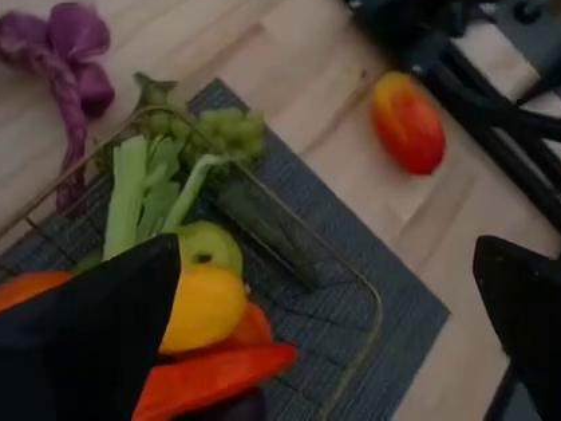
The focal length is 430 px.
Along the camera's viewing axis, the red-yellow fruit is 465mm out.
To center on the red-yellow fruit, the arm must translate right.
